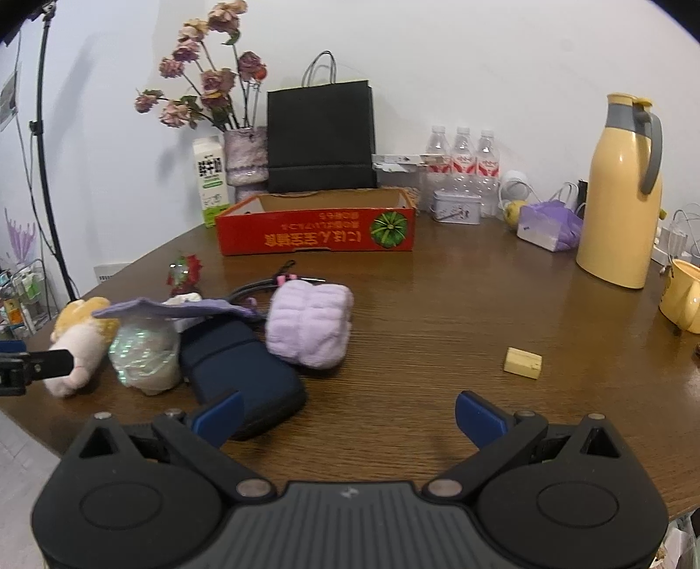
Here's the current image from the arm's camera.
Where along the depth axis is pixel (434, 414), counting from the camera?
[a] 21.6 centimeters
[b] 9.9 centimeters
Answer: [a]
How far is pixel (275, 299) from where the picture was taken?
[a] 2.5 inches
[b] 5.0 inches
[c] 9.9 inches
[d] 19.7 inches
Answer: [c]
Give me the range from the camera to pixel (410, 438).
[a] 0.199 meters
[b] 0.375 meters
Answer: [a]
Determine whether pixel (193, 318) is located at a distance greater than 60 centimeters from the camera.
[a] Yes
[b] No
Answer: [b]
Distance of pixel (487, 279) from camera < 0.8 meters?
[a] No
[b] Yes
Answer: [b]
